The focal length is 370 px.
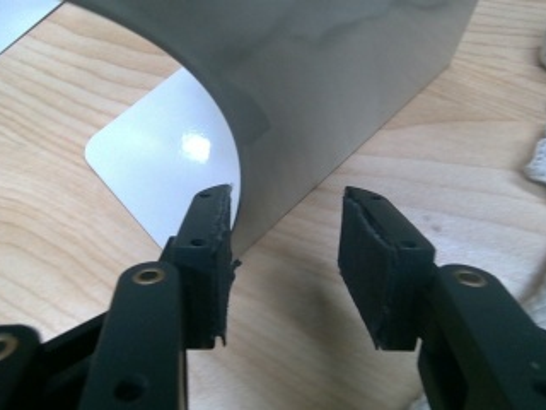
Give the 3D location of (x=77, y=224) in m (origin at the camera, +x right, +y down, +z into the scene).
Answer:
(-0.076, 0.008, 0.141)

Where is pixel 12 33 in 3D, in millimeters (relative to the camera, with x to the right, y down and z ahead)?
(-141, -93, 194)

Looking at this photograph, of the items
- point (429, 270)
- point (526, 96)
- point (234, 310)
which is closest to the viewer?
point (429, 270)

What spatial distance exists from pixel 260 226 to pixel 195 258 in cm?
5.4

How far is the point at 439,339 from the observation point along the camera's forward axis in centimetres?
6.8

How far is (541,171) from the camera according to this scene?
131 mm

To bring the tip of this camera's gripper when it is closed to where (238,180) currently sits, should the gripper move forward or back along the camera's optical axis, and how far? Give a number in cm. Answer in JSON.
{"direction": "forward", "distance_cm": 2.9}

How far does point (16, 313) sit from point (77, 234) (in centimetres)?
3.4

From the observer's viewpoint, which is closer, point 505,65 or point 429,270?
point 429,270

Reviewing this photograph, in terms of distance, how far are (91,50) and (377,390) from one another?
194mm

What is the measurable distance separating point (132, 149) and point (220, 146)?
0.038 metres

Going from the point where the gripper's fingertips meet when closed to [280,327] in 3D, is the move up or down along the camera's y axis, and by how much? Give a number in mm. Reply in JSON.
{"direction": "down", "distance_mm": 33}

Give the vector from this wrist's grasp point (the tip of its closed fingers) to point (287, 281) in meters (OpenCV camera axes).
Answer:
(0.001, 0.019, 0.012)

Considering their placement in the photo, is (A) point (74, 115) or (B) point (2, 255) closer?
(B) point (2, 255)

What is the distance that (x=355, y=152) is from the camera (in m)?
0.143

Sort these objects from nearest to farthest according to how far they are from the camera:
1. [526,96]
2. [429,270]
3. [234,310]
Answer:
[429,270] → [234,310] → [526,96]

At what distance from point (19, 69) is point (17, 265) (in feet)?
0.354

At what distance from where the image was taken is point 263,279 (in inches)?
4.95

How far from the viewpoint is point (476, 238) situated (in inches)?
4.94

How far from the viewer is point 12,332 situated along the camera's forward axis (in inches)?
2.17

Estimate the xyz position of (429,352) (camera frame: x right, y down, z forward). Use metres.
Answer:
(0.029, 0.027, 0.070)

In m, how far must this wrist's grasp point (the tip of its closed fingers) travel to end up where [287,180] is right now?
0.017

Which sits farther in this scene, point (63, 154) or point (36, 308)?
point (63, 154)

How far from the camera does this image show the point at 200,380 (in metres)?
0.114

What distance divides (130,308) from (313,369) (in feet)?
0.237

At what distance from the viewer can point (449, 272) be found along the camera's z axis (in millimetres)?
71

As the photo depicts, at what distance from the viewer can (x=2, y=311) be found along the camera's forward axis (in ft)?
0.421
